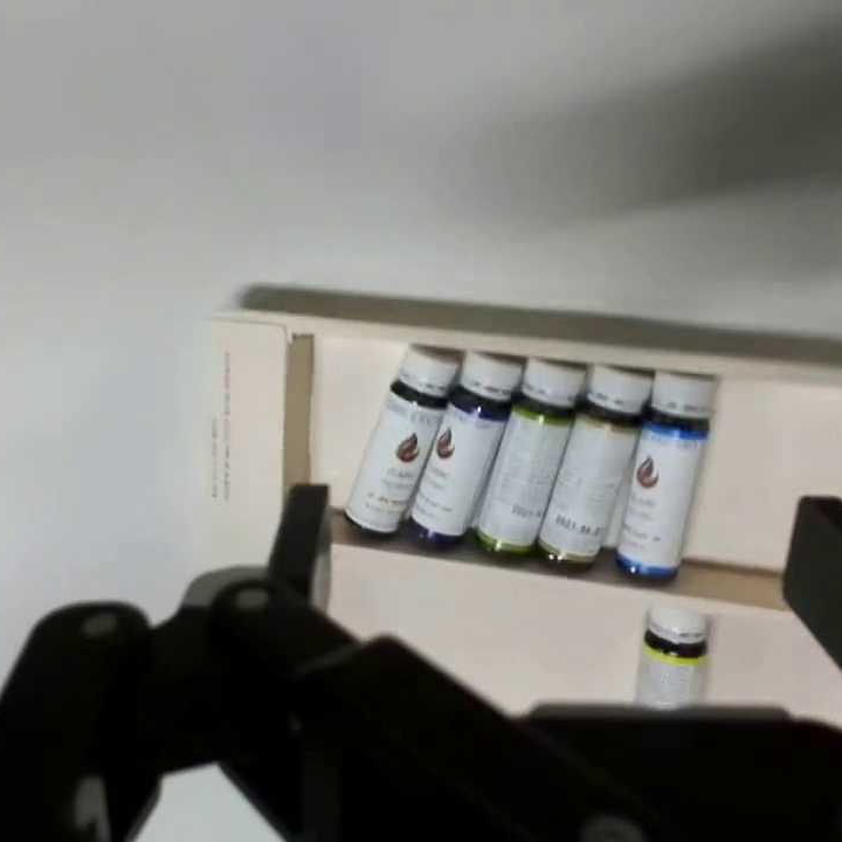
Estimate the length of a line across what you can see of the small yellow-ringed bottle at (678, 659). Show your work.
True span: about 2.5 cm
Opposite edges: (640, 654), (706, 663)
Span in pixels = sqrt((706 - 640)^2 + (663 - 654)^2) = 67 px
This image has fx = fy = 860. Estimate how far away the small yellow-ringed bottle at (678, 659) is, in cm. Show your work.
Depth = focal length * true span / span in pixels = 860 * 2.5 / 67 = 32.1 cm
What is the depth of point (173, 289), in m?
0.37
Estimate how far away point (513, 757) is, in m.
0.08
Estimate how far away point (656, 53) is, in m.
0.30
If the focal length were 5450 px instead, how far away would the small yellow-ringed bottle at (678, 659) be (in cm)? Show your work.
Depth = focal length * true span / span in pixels = 5450 * 2.5 / 67 = 203.4 cm
